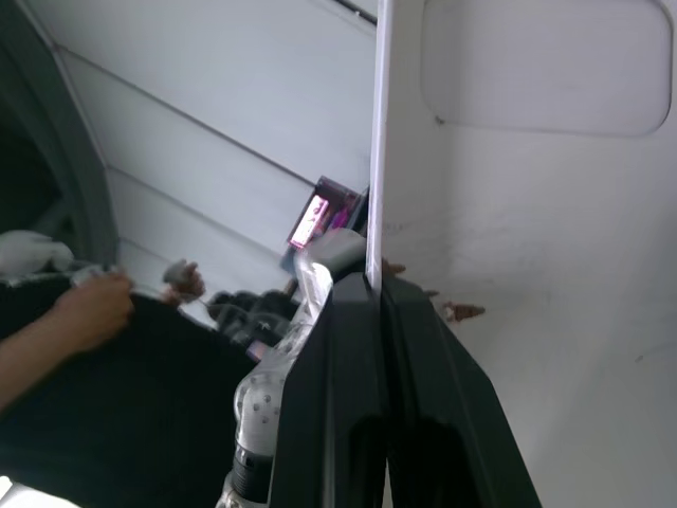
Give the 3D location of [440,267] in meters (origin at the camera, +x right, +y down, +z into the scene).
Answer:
(0.028, 0.003, 0.107)

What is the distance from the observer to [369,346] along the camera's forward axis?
70mm

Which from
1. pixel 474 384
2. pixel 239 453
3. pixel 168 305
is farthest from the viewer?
pixel 168 305

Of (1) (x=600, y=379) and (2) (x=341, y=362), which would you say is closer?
(2) (x=341, y=362)

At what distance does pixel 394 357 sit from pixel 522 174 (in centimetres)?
7.3

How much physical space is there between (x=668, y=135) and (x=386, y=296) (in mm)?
104

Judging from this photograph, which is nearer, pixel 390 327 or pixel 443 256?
pixel 390 327

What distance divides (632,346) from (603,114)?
0.221 feet

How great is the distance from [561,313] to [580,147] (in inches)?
1.91

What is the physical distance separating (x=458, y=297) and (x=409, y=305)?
35 millimetres

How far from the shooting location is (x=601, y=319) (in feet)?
0.378

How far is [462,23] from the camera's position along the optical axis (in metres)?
0.121

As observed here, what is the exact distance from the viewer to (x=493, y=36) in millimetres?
123

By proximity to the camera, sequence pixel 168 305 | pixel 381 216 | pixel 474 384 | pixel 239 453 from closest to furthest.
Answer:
pixel 474 384 → pixel 381 216 → pixel 239 453 → pixel 168 305

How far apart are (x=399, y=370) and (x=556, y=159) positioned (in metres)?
0.087

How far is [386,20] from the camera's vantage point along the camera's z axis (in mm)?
86

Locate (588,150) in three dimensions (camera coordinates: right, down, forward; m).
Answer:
(0.075, -0.030, 0.120)

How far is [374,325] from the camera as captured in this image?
0.075 meters

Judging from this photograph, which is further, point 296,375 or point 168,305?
point 168,305

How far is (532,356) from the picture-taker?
0.367ft

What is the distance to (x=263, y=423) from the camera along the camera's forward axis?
1.026 ft

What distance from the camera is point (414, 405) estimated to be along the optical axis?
62 mm

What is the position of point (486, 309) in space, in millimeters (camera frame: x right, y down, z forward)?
(41, 15, 110)
